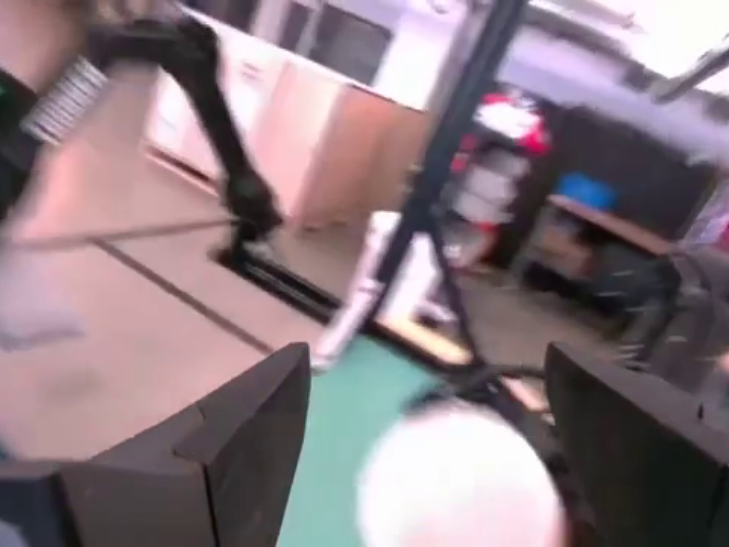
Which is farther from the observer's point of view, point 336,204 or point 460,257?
point 336,204

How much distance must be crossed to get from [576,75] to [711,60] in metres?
1.040

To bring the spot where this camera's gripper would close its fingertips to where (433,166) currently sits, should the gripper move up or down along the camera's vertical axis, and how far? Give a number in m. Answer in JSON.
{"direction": "up", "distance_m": 0.158}

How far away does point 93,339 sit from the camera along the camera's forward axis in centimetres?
177.8

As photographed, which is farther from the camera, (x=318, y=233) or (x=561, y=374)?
(x=318, y=233)

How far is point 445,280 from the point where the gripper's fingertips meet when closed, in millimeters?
564

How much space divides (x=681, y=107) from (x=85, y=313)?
4.269m

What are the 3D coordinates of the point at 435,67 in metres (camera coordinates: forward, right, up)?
(4.626, 0.673, 1.950)

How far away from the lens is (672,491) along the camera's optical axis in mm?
65

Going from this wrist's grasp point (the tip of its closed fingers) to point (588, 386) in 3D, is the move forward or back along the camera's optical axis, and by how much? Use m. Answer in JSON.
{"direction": "back", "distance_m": 0.023}

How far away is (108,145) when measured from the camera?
142.07 inches

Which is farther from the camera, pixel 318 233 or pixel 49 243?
pixel 318 233

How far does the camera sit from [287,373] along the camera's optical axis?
88 millimetres

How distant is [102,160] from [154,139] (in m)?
0.382

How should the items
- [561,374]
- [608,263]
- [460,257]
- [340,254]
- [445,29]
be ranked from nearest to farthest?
[561,374] < [460,257] < [340,254] < [608,263] < [445,29]

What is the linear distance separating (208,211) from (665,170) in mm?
3328

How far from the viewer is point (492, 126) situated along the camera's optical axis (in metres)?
2.398

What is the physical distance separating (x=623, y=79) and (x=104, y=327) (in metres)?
4.073

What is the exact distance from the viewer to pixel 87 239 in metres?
2.367

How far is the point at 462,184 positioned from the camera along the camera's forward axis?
254.4cm

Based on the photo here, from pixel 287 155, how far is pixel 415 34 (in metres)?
2.287

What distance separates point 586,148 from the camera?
3.804 meters

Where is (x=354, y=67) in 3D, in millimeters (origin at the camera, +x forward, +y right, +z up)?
(4603, -89, 1930)

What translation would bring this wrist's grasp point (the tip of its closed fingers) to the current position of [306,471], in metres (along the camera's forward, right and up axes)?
(0.358, -0.069, -0.170)

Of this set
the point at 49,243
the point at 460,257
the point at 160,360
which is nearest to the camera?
the point at 160,360

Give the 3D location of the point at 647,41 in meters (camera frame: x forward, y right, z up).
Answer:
(3.678, 2.178, 1.780)

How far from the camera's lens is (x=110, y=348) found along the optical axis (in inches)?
69.75
